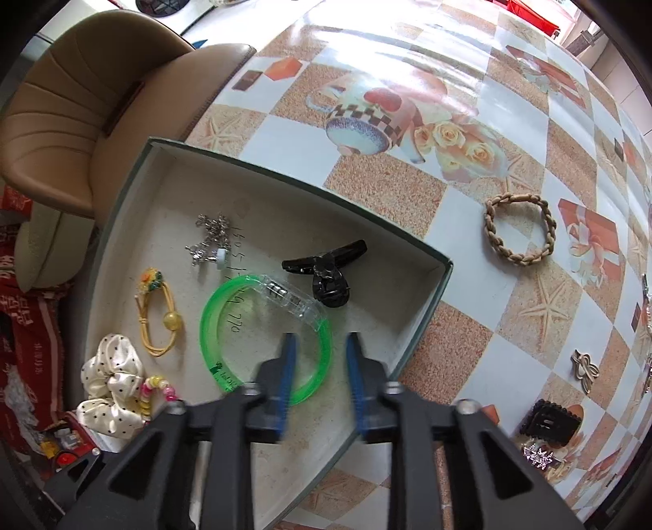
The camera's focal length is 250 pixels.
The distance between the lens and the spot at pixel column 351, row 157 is 142 millimetres.
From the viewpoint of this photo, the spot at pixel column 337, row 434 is 133 millimetres away.
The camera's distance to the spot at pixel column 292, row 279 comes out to 140 millimetres.
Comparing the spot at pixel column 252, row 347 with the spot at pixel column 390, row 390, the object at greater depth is the spot at pixel column 252, row 347.
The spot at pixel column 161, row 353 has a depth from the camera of 139 millimetres.
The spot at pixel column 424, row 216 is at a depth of 132 millimetres.
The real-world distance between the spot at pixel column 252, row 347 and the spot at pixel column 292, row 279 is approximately 48 millimetres.
